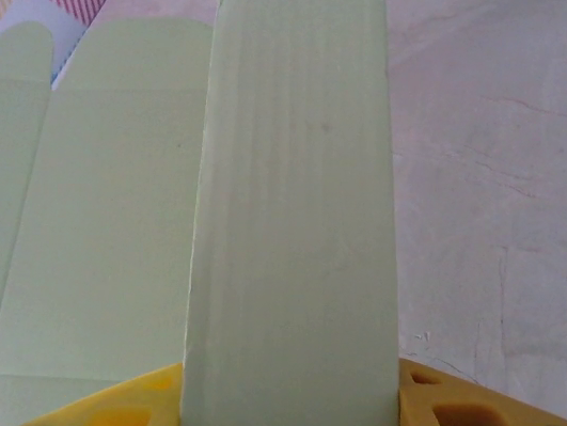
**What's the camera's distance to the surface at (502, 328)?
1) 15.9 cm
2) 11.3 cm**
1

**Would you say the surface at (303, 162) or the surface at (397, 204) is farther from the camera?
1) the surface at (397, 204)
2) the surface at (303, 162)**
1

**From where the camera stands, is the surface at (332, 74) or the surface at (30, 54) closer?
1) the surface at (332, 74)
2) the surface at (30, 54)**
1

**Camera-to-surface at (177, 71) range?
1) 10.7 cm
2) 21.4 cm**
2

